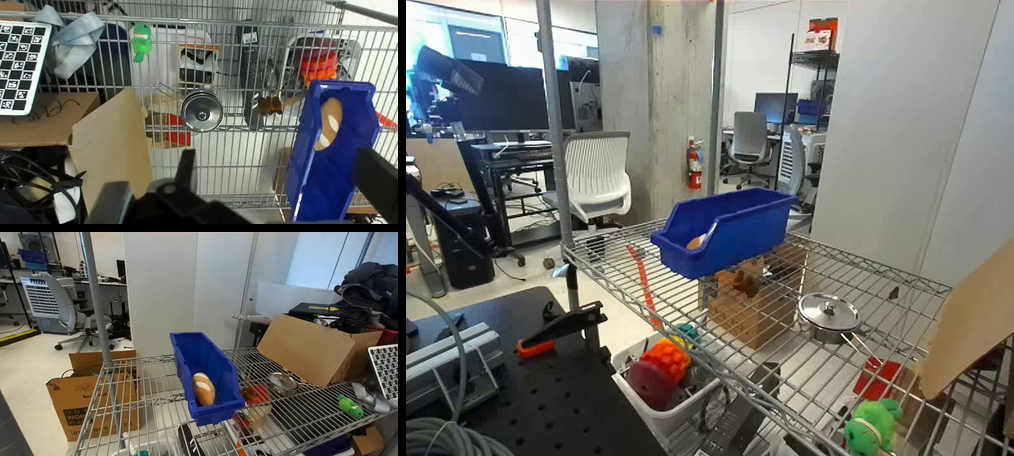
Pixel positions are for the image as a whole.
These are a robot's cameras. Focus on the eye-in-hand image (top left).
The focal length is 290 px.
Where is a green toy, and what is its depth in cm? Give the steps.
Pixel: (141, 43)
Edges: (131, 43), (152, 43)
Size in the image = 152 − 131 = 21 px
Actual size ≈ 4.1 cm
Distance from the camera = focal length × actual size ÷ size in the image = 290 × 4.1 ÷ 21 = 56.6 cm
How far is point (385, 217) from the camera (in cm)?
13.0
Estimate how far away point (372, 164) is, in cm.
14.4
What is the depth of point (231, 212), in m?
0.094
